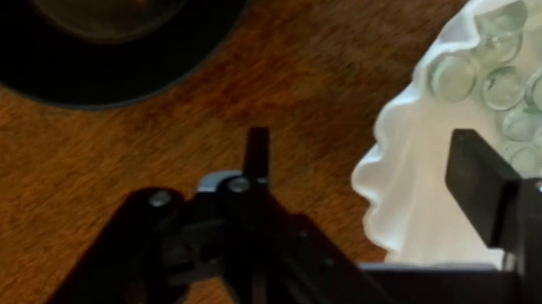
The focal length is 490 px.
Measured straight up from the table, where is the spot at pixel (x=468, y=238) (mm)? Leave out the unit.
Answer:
19
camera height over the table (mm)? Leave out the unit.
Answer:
175
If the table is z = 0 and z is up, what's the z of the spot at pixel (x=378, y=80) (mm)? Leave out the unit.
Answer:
0
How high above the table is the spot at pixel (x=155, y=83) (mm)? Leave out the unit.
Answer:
35
